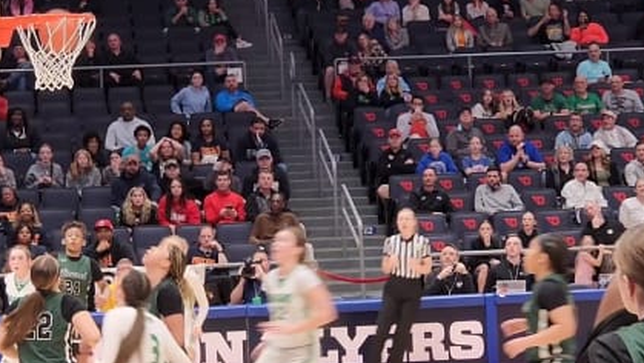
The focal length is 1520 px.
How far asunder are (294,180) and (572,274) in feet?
17.8

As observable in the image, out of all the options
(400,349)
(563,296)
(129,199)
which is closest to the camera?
(563,296)

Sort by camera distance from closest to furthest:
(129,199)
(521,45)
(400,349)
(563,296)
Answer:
(563,296)
(400,349)
(129,199)
(521,45)

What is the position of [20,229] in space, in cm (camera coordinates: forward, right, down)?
(1746, -347, 56)

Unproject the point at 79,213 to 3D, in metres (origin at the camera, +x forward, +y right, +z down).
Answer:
(18.58, -2.97, 0.39)

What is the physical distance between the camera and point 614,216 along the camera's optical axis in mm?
19047

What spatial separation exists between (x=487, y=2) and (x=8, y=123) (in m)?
9.25

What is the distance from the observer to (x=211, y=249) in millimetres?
17426

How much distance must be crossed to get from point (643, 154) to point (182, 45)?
731 cm

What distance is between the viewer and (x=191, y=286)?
1117cm

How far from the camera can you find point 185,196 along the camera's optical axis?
61.8ft

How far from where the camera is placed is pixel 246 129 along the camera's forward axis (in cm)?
2088

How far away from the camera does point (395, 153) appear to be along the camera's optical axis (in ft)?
66.2

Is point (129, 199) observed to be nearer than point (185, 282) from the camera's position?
No

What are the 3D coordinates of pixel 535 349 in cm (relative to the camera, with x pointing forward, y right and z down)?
(924, 130, 102)

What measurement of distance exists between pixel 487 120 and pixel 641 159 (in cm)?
236

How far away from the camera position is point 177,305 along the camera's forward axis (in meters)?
9.76

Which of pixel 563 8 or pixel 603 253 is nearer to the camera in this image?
pixel 603 253

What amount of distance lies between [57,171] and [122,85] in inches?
123

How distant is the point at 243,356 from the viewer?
52.8ft

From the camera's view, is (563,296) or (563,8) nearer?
(563,296)

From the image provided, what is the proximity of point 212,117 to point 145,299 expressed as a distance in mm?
12582

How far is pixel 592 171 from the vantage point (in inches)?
793
